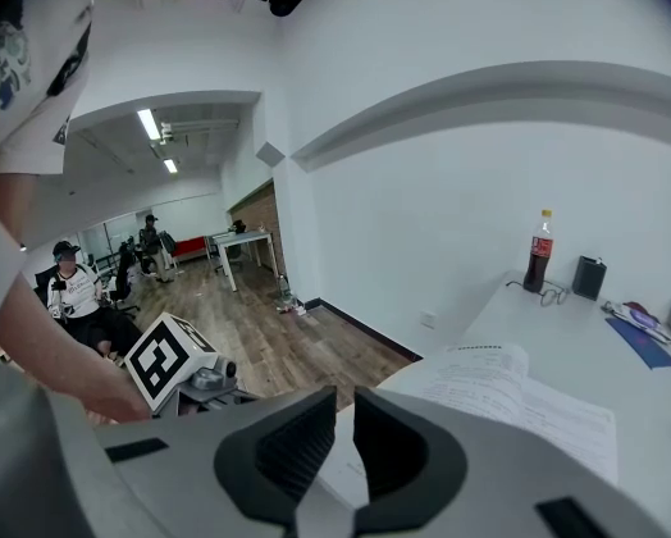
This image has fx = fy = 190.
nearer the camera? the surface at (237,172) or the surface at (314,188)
The surface at (314,188).
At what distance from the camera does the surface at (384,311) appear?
Roughly 1.3 m.
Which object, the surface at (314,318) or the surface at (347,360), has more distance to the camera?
The surface at (314,318).
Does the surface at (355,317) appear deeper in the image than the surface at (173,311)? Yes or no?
No.
